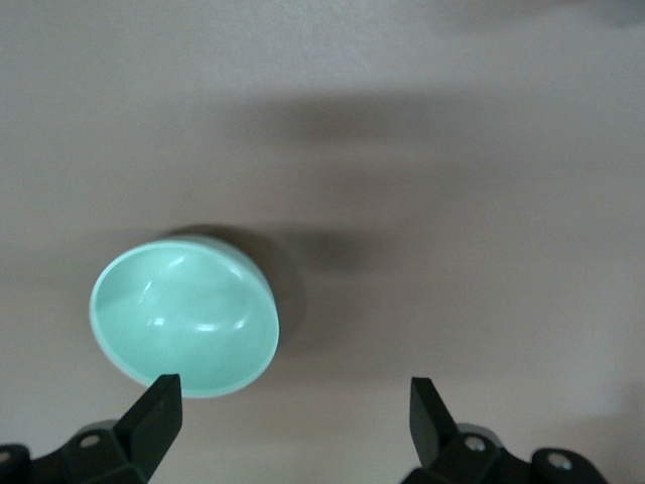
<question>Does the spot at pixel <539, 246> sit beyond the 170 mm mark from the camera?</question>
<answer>yep</answer>
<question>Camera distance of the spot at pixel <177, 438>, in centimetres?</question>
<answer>41.1 cm</answer>
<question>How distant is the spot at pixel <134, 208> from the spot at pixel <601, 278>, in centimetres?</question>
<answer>38.6 cm</answer>
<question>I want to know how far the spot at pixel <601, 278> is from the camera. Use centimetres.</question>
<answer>32.7 cm</answer>
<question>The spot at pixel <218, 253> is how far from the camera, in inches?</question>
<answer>10.9 in</answer>
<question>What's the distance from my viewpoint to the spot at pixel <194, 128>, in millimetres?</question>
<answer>276 mm</answer>
